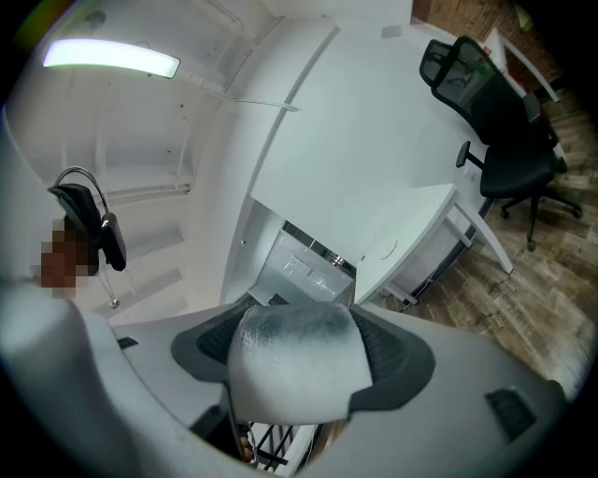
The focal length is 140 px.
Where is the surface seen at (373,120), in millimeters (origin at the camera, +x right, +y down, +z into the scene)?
(648, -978, 896)

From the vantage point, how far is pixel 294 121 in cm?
115.5

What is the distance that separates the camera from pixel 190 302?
12.858 feet

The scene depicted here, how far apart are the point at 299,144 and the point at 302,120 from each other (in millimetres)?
240

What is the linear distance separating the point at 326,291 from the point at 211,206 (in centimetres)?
382.4

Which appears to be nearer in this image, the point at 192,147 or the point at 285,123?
the point at 285,123

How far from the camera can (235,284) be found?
189.21 inches

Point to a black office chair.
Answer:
[495,121]

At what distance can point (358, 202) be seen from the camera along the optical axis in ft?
3.818

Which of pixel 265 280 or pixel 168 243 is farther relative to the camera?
pixel 265 280

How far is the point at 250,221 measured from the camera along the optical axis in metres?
3.800

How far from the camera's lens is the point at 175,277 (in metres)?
3.340

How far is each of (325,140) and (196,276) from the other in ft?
12.139

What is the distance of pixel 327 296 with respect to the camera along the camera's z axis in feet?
13.750

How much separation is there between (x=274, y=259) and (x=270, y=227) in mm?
1120

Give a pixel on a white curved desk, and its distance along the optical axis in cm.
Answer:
(411, 233), 61.5 cm

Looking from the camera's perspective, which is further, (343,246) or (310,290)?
(310,290)

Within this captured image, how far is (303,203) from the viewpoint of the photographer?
1.378 meters

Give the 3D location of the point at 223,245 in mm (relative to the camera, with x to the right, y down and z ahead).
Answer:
(-1120, 129, 2028)
